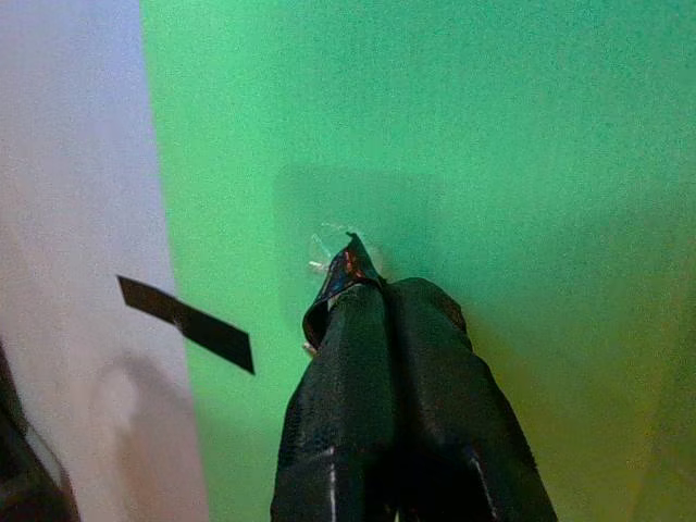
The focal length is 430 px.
The spot at pixel (591, 407) nearer to the lens than the spot at pixel (644, 36)? -> No.
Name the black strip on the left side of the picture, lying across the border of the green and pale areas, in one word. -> Tape
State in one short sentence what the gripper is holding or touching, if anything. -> The gripper is touching a small dark, shiny, crinkled item that looks like a piece of wrapper.
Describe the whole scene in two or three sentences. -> A dark two-fingered gripper reaches up from the bottom of the picture over a bright green surface, with a small dark, shiny, crinkled item at its tip. To the left is a pale whitish surface, and a strip of black tape crosses the edge between the two. Something dark is partly visible in the lower left corner.
How far does the point at (338, 273) sit from the spot at pixel (512, 29)? Tell me briefly. -> About 5.7 cm apart.
